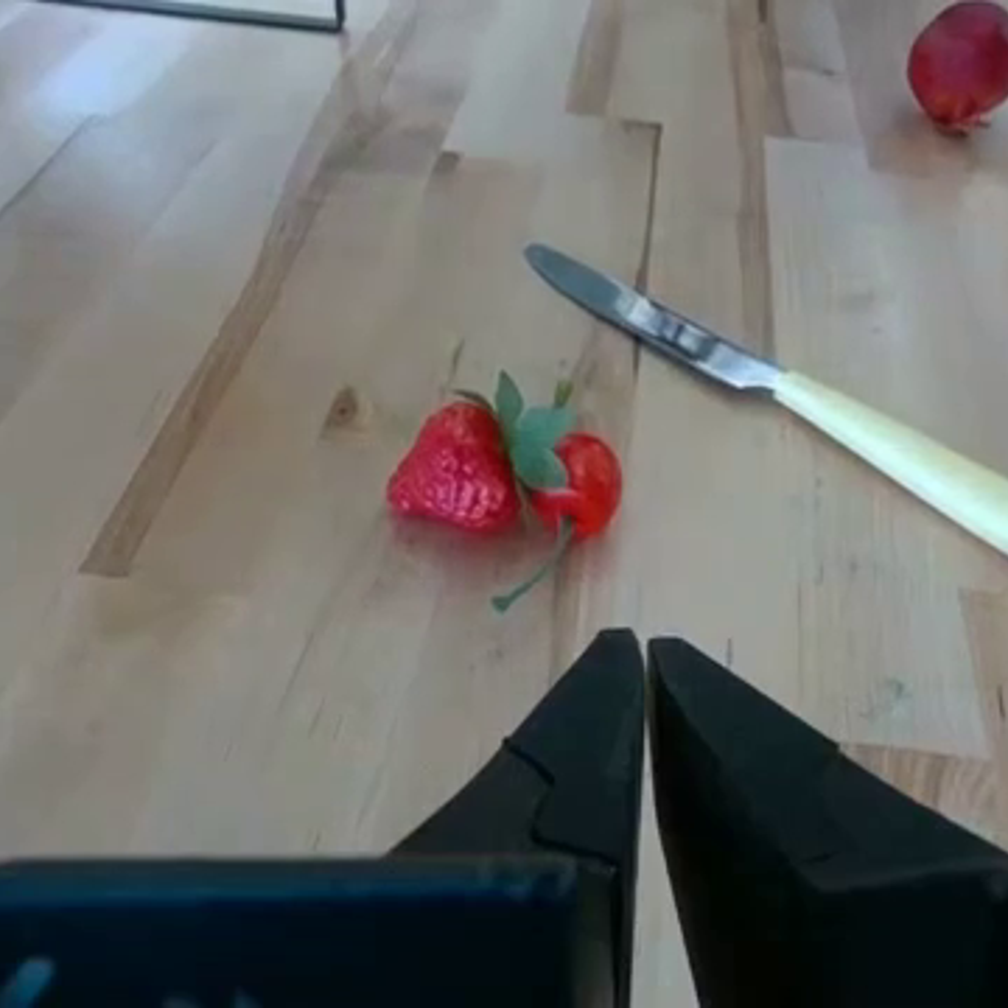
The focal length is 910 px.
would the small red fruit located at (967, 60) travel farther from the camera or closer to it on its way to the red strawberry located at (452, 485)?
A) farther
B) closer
B
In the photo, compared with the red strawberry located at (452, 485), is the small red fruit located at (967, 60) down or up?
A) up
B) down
A
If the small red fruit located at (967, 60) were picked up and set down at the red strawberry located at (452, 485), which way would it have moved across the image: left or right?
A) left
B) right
A
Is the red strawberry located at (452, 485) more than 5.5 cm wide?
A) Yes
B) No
B
